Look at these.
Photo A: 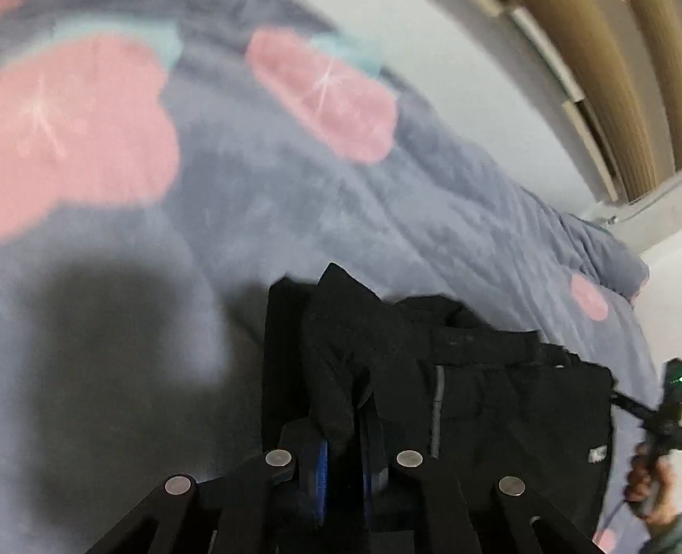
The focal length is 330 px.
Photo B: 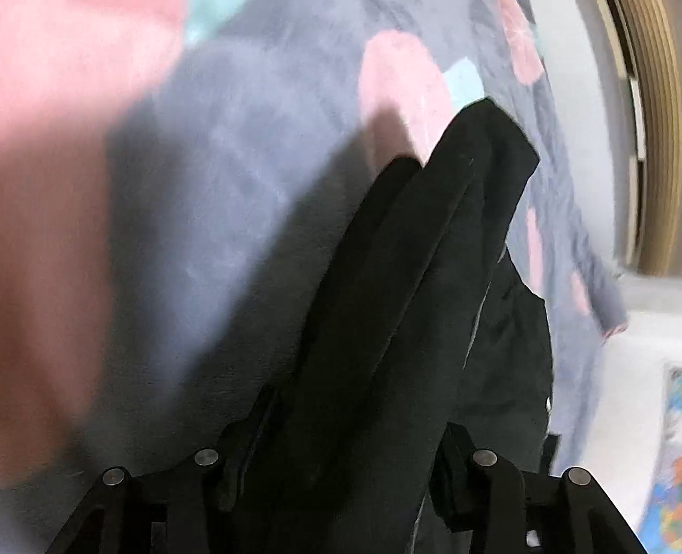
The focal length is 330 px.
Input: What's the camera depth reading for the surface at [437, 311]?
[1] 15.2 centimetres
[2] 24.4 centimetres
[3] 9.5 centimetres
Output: 3
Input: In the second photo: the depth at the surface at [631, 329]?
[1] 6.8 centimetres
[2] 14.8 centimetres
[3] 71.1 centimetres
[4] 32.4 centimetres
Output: 3
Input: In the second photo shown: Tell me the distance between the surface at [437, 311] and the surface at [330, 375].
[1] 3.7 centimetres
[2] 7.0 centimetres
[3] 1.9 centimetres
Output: 1
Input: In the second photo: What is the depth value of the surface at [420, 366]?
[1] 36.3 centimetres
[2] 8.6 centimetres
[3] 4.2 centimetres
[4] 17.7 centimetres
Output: 2
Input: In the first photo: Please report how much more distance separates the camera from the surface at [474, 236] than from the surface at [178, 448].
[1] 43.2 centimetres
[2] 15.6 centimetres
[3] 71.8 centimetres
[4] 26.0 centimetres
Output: 4
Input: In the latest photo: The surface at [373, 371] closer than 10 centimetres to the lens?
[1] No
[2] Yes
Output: 2
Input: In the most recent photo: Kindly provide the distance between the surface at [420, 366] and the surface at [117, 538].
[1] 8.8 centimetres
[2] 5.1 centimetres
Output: 1
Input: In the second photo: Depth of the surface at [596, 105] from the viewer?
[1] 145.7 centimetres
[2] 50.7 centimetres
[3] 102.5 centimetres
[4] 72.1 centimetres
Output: 2
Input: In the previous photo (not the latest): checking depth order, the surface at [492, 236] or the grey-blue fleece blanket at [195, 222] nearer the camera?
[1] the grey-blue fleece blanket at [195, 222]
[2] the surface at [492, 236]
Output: 1
